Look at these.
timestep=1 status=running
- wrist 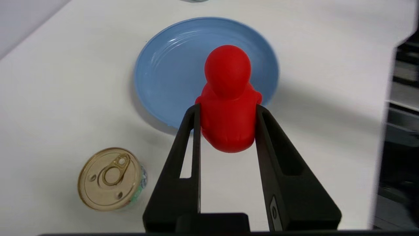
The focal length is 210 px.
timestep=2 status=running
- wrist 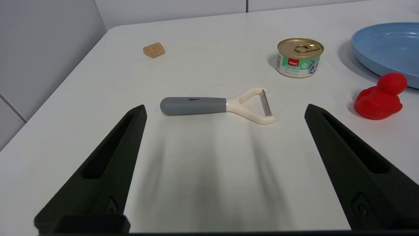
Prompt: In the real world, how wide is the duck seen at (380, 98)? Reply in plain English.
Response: Probably around 1.4 inches.

